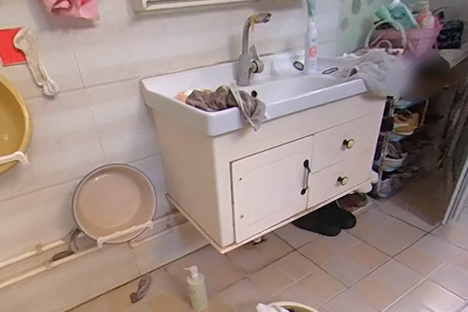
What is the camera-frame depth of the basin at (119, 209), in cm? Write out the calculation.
Opposite edges: (71, 205), (156, 205)
Actual size across the line of sight ≈ 30.5 cm
Size in pixels = 156 − 71 = 85 px
Focal length ≈ 300 px
Distance = focal length × actual size / size in pixels = 300 × 30.5 / 85 = 107.6 cm
